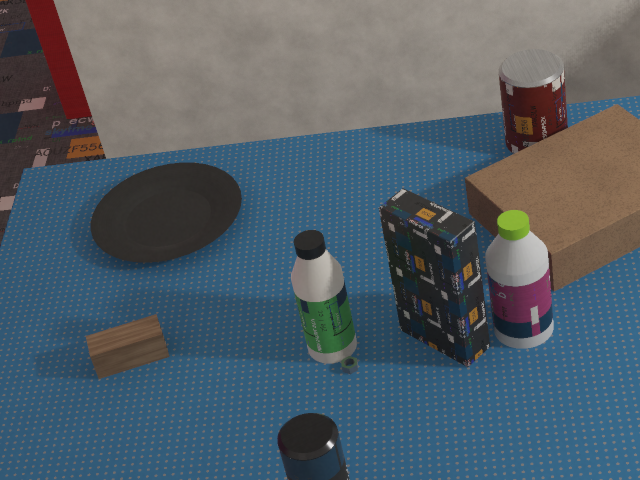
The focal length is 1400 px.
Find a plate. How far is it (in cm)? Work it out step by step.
Position in the image: (166, 212)
Edges: (92, 236), (238, 188)
Apparent span = √((238 - 92)² + (236 - 188)²) = 154 px
True span ≈ 18.1 cm
Depth = focal length · true span / apparent span = 1400 · 18.1 / 154 = 164.5 cm
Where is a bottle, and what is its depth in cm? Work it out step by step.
Position in the image: (519, 283)
Edges: (488, 282), (549, 276)
Apparent span = √((549 - 488)² + (282 - 276)²) = 61 px
True span ≈ 5.9 cm
Depth = focal length · true span / apparent span = 1400 · 5.9 / 61 = 135.4 cm
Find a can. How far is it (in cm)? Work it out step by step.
Position in the image: (532, 97)
Edges: (529, 49), (538, 141)
Apparent span = √((538 - 529)² + (141 - 49)²) = 92 px
True span ≈ 10.7 cm
Depth = focal length · true span / apparent span = 1400 · 10.7 / 92 = 162.8 cm
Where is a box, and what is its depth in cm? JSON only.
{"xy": [436, 275], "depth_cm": 135.2}
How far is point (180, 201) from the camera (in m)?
1.69
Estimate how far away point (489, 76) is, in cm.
211.3
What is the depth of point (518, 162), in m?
1.56
